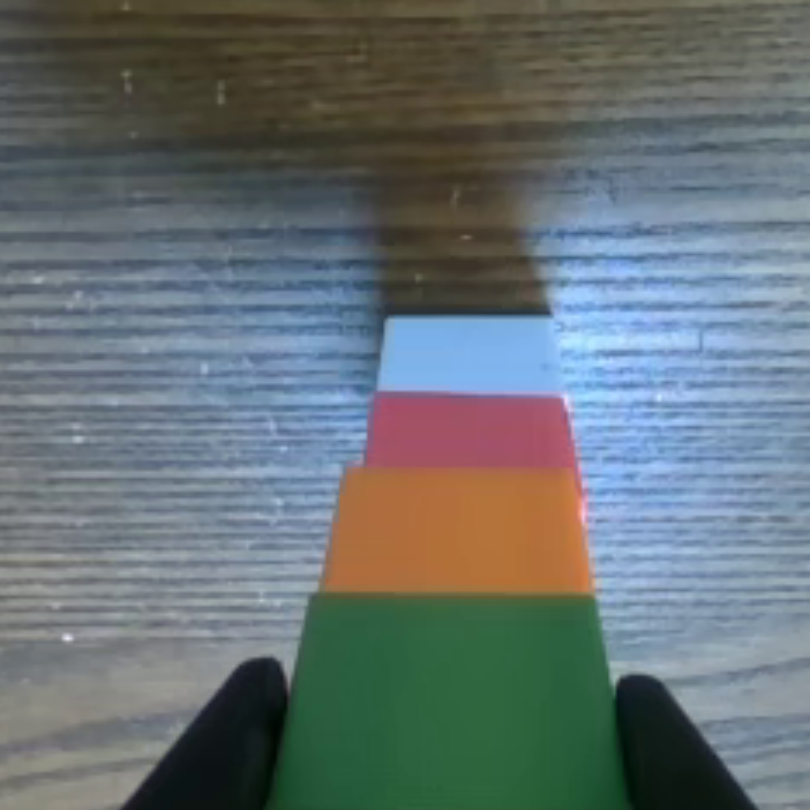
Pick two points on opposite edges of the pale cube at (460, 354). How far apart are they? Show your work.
Real span ≈ 2.4 cm
Edges: (382, 354), (555, 354)
Span in pixels = 555 - 382 = 173 px
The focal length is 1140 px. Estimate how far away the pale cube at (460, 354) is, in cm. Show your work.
Depth = focal length * real span / span in pixels = 1140 * 2.4 / 173 = 15.8 cm
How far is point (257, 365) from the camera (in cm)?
17.8
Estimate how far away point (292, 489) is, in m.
0.188
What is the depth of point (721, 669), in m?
0.205
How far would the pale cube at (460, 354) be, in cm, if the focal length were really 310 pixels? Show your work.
Depth = focal length * real span / span in pixels = 310 * 2.4 / 173 = 4.3 cm
